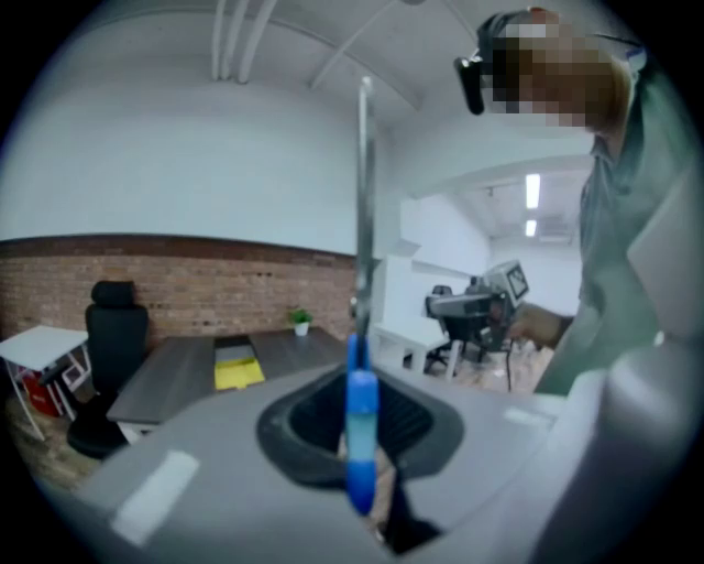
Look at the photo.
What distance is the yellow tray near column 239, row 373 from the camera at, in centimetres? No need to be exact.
60

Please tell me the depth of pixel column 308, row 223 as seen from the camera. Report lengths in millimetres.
1154

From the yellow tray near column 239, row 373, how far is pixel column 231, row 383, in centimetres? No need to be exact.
8

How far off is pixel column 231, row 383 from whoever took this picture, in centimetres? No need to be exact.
53

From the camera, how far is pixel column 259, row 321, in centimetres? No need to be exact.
112

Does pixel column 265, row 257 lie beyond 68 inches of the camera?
nope

